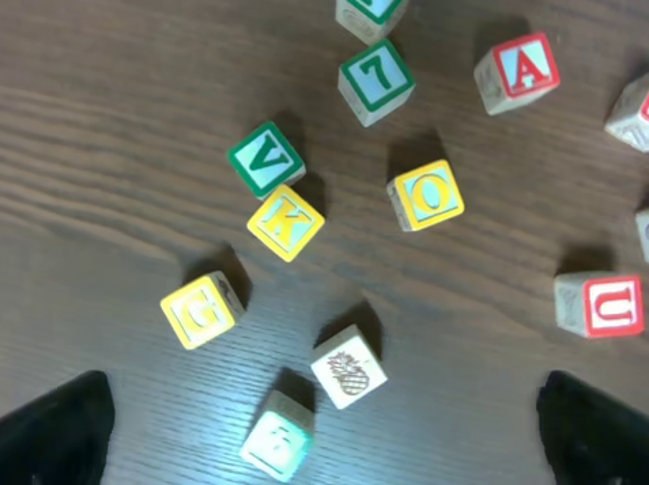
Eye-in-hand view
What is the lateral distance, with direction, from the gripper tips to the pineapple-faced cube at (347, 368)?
right by 1.4 cm
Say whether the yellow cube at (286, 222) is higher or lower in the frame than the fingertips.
higher
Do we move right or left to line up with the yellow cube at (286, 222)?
left
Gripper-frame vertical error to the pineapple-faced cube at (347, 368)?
down by 8.8 cm
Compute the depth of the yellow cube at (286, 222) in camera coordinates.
22.8 cm
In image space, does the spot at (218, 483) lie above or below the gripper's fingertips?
below
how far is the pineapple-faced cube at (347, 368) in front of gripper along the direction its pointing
10.6 cm
